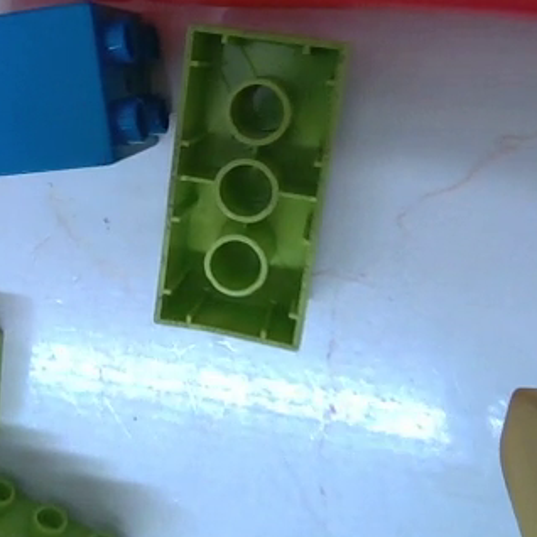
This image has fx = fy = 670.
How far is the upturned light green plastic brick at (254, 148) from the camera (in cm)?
14.0
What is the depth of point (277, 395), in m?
0.166
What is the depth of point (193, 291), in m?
0.149
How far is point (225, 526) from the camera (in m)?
0.175
